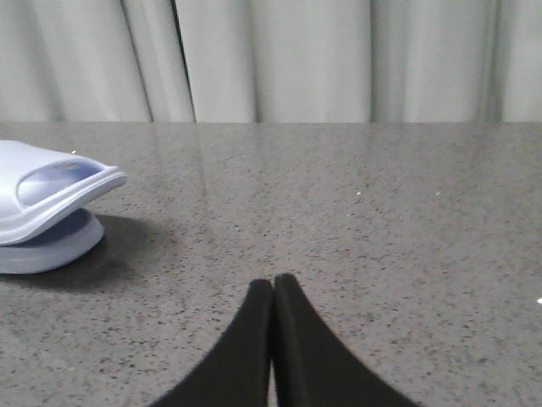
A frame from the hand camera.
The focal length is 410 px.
Input: The point at <16, 268> is how far from the camera (inches)? Format: JSON
Output: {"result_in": 12.6}
Input: How far is the point at <313, 72> located from the point at <342, 282> (inches)? Format: JSON
Output: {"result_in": 14.3}
Input: Work out how far the point at <373, 146> is from the point at <506, 240>. Give it in inches. Format: JSON
Output: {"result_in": 8.5}
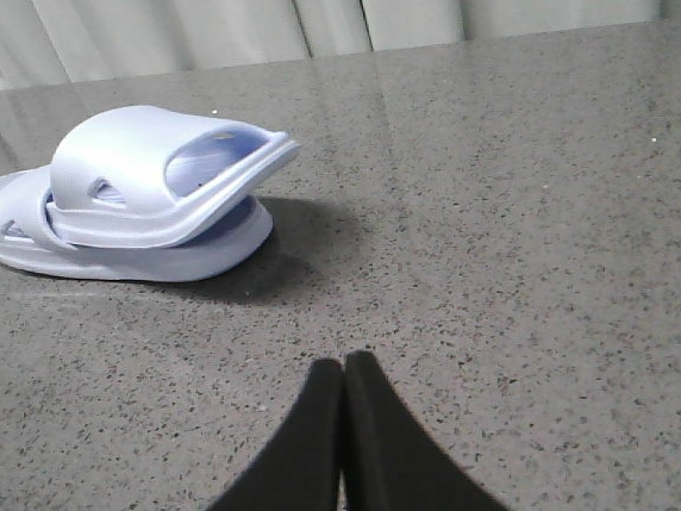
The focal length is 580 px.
Input: The point at <136, 272> is how far from the camera (inches)? Format: JSON
Output: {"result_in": 14.0}
Input: How far is the point at <204, 376> located from the point at <185, 410> (inches)? Format: JSON
Output: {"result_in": 0.8}
Input: Work out how far the point at <294, 215> is from the point at <129, 110>. Give it in inches. Format: JSON
Output: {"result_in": 4.7}
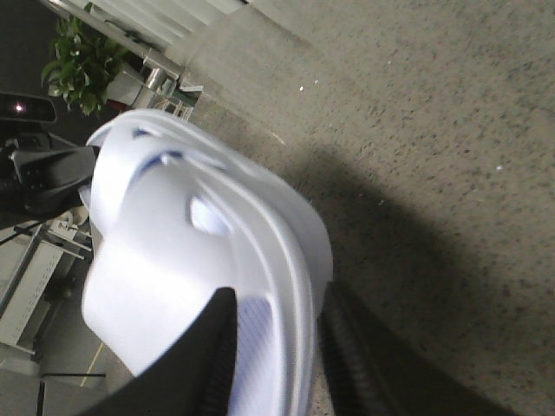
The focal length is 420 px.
Input: The point at <279, 315> is how far from the camera (inches)? Format: JSON
Output: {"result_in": 5.9}
Input: How far is the point at <224, 152> located from the point at <279, 315> (inches)? Format: JSON
Output: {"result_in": 4.4}
Input: Work out how far the point at <506, 378> is from the point at <126, 321>. Give it in inches. Format: JSON
Output: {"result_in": 6.9}
